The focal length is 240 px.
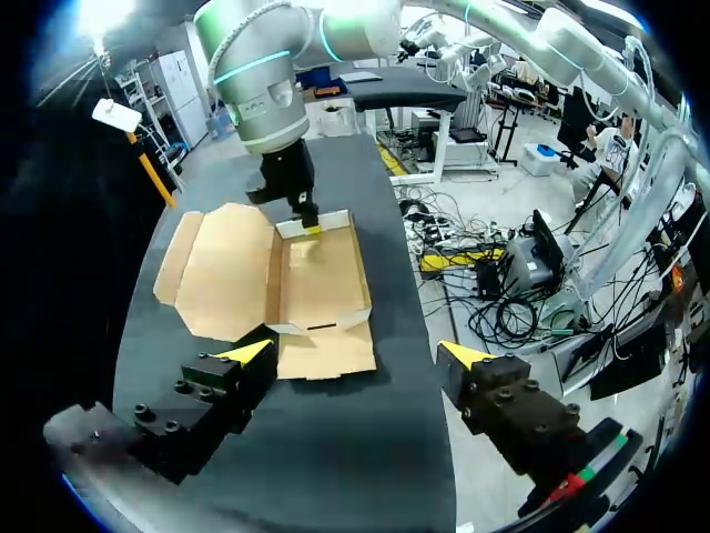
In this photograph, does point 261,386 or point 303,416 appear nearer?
point 261,386

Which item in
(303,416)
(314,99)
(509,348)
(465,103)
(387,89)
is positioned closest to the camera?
(303,416)

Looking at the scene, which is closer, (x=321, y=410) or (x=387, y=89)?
(x=321, y=410)

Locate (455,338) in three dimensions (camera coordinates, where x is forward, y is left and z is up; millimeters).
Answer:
(973, -454, -357)

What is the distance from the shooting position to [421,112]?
187.8cm

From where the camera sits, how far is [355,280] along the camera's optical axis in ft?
1.237

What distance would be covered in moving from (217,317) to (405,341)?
26.7 cm

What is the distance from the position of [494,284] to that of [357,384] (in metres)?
1.020

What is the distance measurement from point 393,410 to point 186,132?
4.424 m

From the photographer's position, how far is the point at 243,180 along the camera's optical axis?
0.604 meters

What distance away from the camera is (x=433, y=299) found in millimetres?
1110

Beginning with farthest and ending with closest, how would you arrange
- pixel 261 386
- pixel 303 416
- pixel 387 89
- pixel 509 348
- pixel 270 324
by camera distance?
pixel 387 89 > pixel 509 348 > pixel 270 324 > pixel 303 416 > pixel 261 386

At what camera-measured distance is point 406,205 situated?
4.914 ft

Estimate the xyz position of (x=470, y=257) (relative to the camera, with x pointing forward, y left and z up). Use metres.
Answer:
(1.211, -0.641, 0.021)

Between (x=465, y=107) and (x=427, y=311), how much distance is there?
62.92 inches

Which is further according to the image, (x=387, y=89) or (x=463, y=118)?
(x=463, y=118)

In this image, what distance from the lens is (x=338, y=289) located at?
370 millimetres

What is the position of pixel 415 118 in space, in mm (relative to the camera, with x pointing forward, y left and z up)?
(1865, -550, 1340)

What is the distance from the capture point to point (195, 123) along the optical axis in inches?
113.28

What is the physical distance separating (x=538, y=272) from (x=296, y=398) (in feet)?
3.475

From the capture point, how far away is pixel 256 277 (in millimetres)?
342

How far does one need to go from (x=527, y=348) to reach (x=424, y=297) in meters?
0.586

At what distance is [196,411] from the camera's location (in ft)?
0.155
